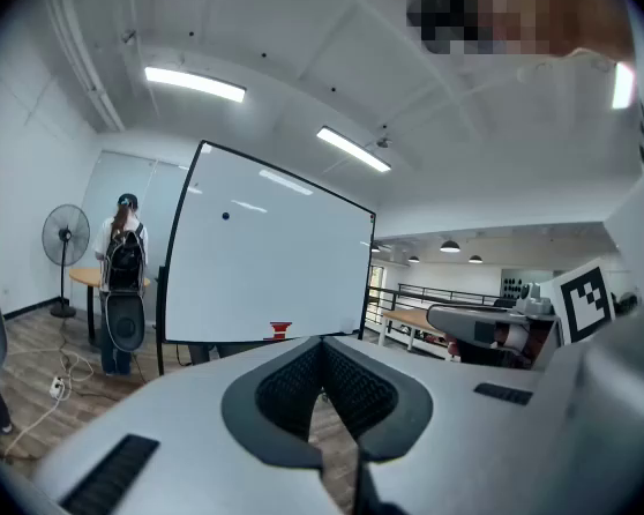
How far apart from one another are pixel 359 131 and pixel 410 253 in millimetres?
5233

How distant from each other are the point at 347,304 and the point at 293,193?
0.744 metres

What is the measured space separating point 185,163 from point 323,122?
2.282 metres

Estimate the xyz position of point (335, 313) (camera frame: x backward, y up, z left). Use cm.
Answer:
(-103.9, -34.3, -8.0)

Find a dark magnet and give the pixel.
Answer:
(225, 217)

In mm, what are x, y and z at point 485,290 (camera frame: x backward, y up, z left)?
(-5042, -1299, -6097)

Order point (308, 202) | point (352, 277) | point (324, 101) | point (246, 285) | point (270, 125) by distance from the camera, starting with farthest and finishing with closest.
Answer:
1. point (270, 125)
2. point (324, 101)
3. point (352, 277)
4. point (308, 202)
5. point (246, 285)

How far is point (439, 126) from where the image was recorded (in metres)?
1.982

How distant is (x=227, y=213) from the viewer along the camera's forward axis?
2.248ft

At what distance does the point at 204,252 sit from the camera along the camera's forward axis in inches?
25.14

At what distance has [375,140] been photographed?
257.2 cm

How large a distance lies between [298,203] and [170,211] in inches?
98.40

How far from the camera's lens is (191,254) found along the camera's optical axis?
60.8 cm

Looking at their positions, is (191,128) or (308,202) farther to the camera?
(191,128)

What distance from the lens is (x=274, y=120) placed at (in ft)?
7.528

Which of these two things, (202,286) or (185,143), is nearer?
(202,286)

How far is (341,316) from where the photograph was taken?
3.500 ft

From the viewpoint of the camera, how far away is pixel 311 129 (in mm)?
2475
